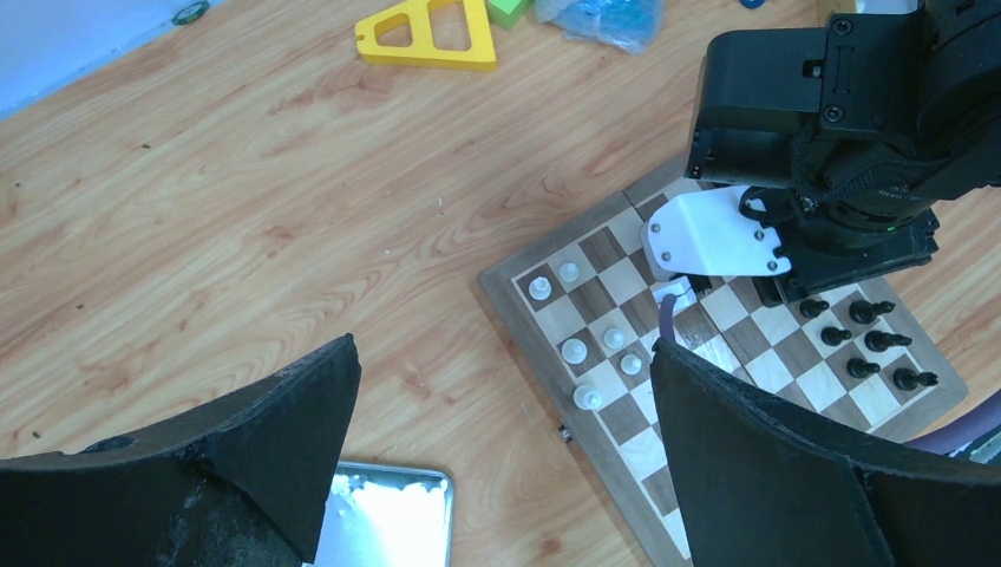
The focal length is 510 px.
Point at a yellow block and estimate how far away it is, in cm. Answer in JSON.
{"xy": [373, 53], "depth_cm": 47.0}
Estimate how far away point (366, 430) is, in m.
0.423
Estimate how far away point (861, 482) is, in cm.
6.2
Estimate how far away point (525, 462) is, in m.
0.417
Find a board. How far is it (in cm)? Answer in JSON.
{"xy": [756, 339], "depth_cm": 40.9}
